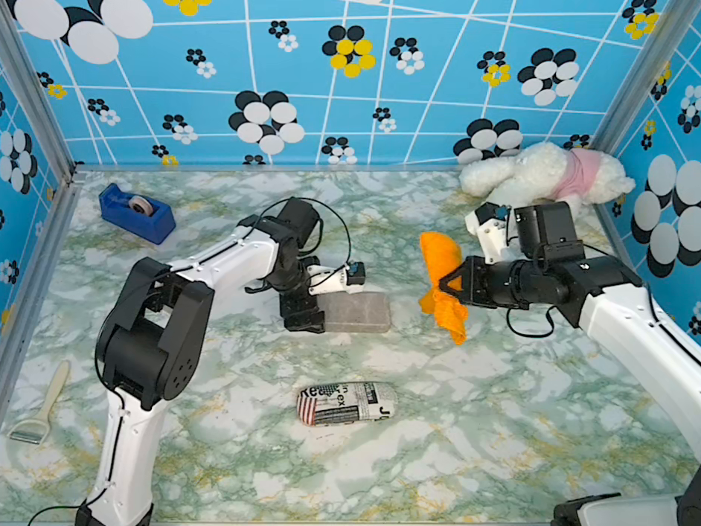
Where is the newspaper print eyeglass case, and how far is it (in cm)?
(328, 402), 86.1 cm
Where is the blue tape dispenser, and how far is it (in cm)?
(152, 222), 106.3 cm
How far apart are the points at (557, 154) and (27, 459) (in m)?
1.089
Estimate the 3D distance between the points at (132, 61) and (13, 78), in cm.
22.3
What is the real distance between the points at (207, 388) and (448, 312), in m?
0.410
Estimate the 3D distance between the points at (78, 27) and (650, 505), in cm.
107.4
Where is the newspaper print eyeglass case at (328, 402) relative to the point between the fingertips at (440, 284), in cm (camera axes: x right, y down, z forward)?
-17.2, 18.8, 1.8
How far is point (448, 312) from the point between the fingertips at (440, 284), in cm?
4.5
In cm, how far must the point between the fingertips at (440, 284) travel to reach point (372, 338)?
18.9
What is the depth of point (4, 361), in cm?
98.5
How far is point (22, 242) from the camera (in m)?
1.117
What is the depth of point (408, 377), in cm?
92.5
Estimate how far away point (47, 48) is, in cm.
103.0
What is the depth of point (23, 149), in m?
1.112
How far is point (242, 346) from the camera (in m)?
0.958
